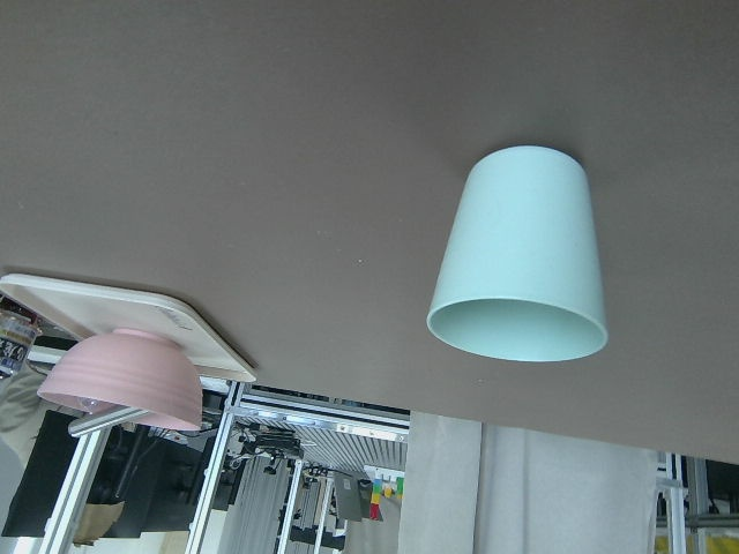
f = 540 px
<question>How far into the scene is pixel (392, 380), counting from the camera? Give it in mm. Number only.</question>
<answer>694</answer>
<question>Based on this photo, what's the distance between pixel (613, 459) and pixel (633, 494)? Give it in mm. Number only.</question>
<answer>88</answer>
<question>the depth at pixel (613, 459)? Give it in mm. Number only.</question>
<answer>1326</answer>
<question>distance pixel (392, 380) and pixel (341, 359)
Give it in mm. Number only.</question>
<answer>88</answer>
<question>Please compute the straight-line distance between pixel (468, 44) and pixel (693, 128). Give it in mm. Number only.</question>
<answer>102</answer>
<question>What depth would a depth sensor at the camera report for pixel (468, 44)? Give it in mm. Number only.</question>
<answer>203</answer>
